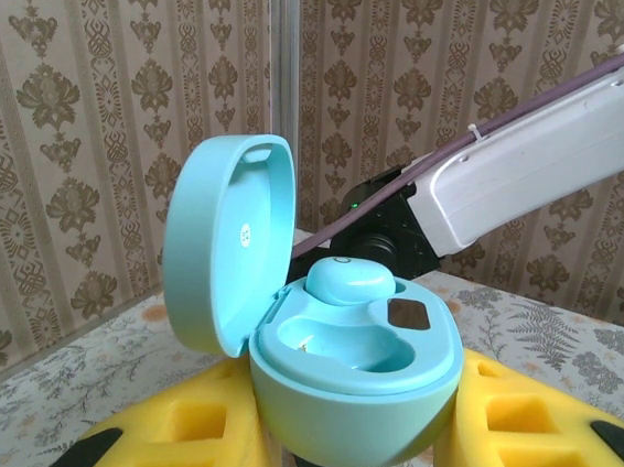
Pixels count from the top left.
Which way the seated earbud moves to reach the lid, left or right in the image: left.
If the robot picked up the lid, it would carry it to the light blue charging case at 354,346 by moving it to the right in the frame.
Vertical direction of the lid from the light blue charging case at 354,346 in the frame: up
